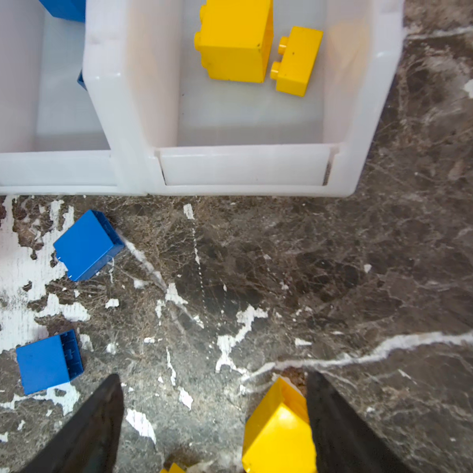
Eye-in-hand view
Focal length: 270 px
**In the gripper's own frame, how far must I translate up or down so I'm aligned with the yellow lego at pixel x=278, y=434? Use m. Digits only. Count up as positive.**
-0.064

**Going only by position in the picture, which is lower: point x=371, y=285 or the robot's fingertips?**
the robot's fingertips

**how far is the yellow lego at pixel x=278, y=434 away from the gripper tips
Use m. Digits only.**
0.077

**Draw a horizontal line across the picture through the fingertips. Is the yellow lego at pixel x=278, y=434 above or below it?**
below

